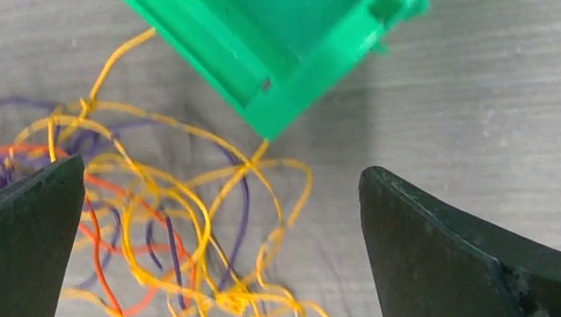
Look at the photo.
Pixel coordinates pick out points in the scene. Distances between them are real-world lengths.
**Question:** Length of the straight line joining pixel <59, 28> and pixel <145, 248>? Roughly is fine.
**Answer:** Approx. 109 millimeters

**Question:** Length of the straight line joining pixel <320, 255> and pixel <65, 1>? Roughly is fine.
**Answer:** Approx. 160 millimeters

**Question:** Length of the straight line joining pixel <518, 0> and pixel <401, 212>? Roughly is fine.
**Answer:** Approx. 119 millimeters

**Question:** For this image, is pixel <65, 1> less than 94 millimeters away from the camera? (yes/no)
**Answer:** No

